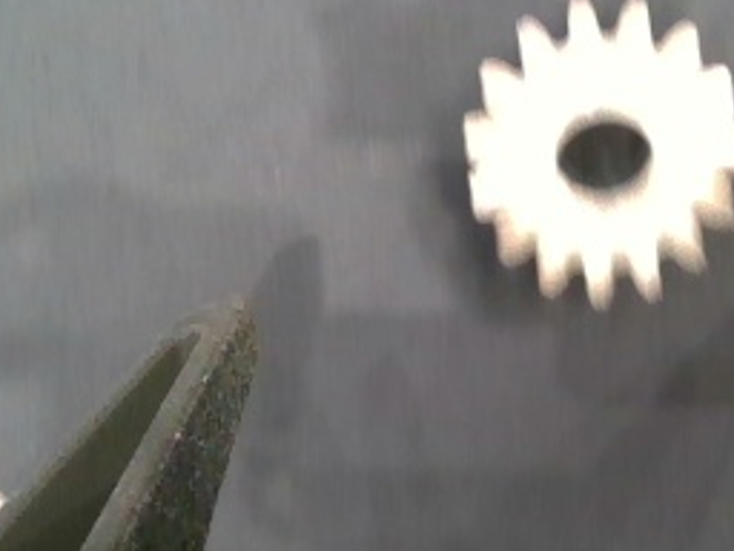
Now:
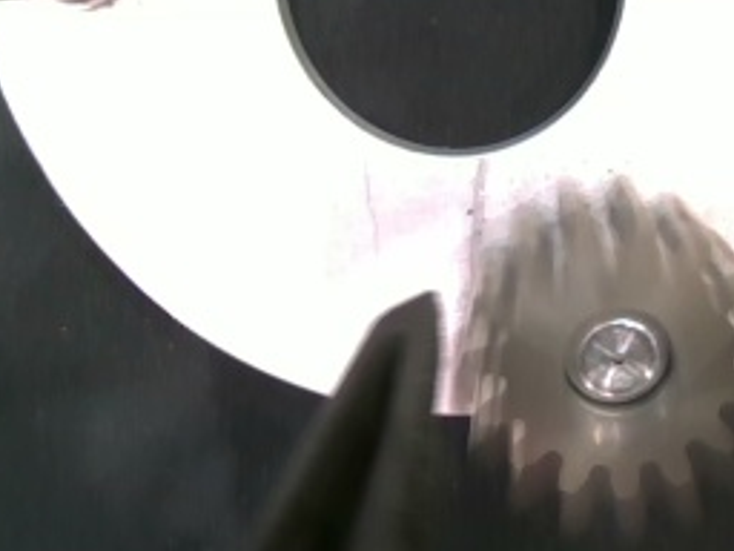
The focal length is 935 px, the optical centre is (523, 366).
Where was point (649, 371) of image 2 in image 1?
out of view
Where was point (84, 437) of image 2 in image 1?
out of view
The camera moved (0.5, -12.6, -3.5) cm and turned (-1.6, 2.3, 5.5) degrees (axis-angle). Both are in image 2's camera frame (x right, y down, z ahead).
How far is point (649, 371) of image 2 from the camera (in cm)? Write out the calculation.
Match in image 1: out of view, so can't triangulate
Depth: about 11.5 cm
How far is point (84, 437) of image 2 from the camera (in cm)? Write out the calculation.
Match in image 1: out of view, so can't triangulate
Depth: about 16.7 cm
